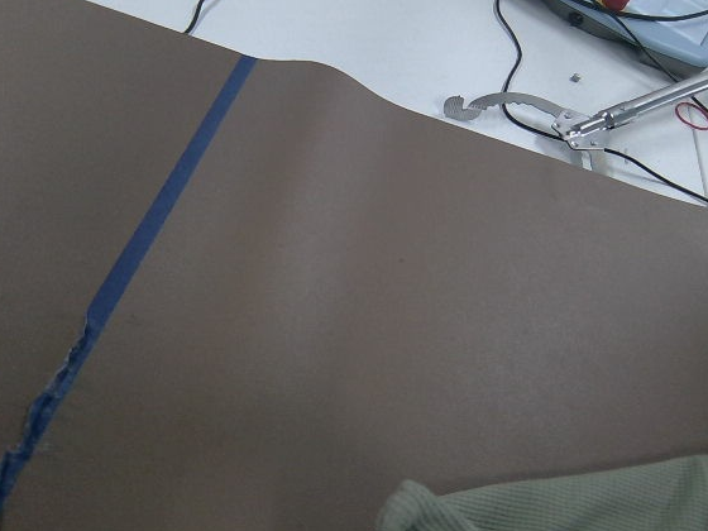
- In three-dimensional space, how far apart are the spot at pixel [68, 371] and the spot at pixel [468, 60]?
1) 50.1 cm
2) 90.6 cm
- 1)
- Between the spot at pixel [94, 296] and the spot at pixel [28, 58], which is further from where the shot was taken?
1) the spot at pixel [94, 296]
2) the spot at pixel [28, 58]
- 2)
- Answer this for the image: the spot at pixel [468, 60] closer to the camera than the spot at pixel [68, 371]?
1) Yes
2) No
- 2)
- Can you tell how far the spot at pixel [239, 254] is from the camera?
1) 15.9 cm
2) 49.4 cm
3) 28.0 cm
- 3)
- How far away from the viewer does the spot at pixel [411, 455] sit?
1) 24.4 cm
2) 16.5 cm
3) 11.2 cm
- 1)
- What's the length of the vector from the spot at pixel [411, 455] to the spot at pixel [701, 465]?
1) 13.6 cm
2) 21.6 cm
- 1)
